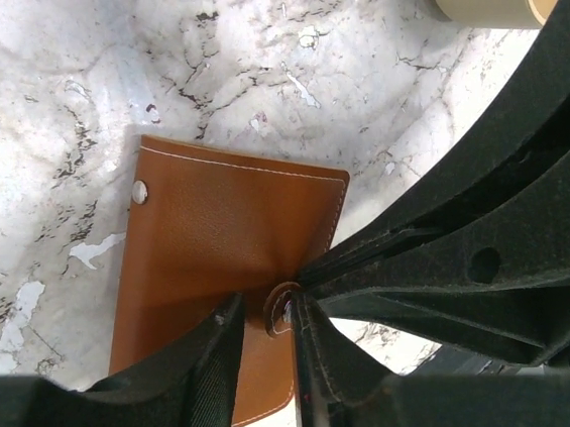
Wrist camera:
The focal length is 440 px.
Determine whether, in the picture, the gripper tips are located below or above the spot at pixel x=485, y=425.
above

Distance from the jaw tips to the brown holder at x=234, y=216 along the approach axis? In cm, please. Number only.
1.2

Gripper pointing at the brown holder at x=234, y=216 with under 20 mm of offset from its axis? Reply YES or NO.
NO

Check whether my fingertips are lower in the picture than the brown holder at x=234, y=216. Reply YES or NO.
YES

